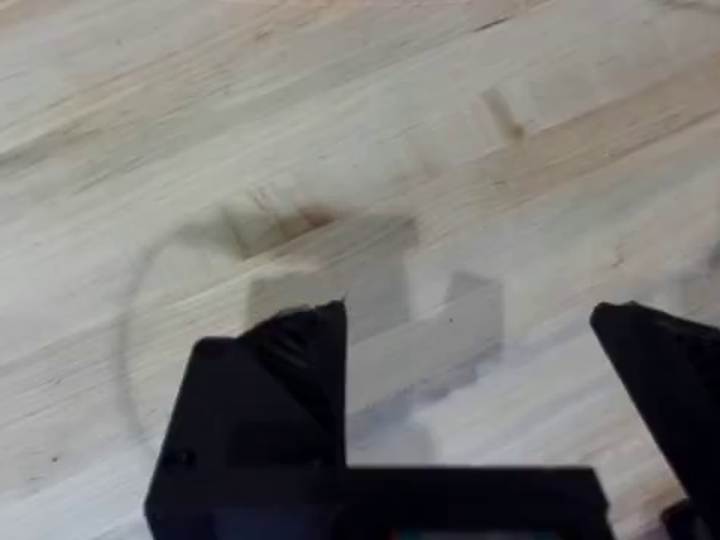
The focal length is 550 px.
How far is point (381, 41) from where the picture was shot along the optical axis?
0.416m

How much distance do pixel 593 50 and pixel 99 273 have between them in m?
0.414

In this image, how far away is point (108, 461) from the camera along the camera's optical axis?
0.388 m

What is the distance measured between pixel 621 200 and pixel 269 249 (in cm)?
28.1

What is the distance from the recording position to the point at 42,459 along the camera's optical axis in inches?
15.06

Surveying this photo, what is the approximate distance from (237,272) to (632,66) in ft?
1.151

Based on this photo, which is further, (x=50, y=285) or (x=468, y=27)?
(x=468, y=27)

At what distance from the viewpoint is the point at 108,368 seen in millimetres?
389

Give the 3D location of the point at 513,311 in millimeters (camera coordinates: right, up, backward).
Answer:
(120, -32, -429)

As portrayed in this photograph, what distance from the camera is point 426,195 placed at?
0.420 metres

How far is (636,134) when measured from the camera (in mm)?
443

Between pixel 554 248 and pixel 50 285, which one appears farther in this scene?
pixel 554 248

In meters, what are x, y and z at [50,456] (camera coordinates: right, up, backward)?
(-0.221, -0.133, -0.383)

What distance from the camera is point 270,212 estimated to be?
405 millimetres

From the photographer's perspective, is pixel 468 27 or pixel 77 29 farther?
pixel 468 27

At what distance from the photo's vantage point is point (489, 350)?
426 mm

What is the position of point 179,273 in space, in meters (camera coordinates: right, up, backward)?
(-0.132, -0.003, -0.396)

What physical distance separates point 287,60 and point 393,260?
16.9 centimetres

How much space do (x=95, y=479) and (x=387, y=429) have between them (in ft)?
0.707

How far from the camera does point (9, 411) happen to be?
1.246 feet

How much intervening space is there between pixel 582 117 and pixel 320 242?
23.0cm
